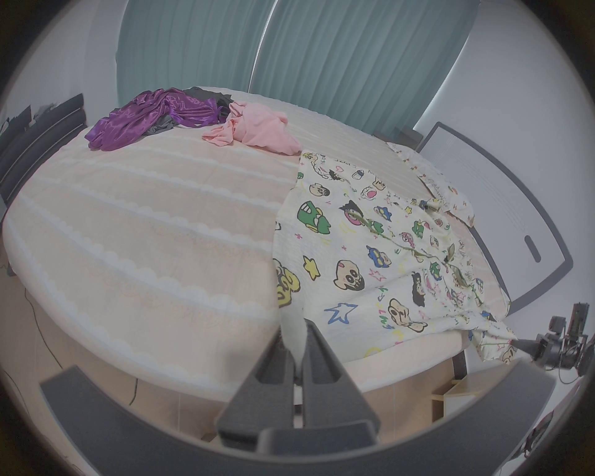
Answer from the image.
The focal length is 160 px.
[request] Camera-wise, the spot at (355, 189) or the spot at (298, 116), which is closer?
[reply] The closer one is the spot at (355, 189).
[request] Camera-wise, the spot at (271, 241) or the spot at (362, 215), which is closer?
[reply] The closer one is the spot at (271, 241).
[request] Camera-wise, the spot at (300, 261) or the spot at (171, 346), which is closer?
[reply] The closer one is the spot at (171, 346).
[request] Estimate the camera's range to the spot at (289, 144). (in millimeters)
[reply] Looks like 340 millimetres.
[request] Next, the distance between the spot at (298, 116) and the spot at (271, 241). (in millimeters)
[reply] Looks like 803 millimetres.
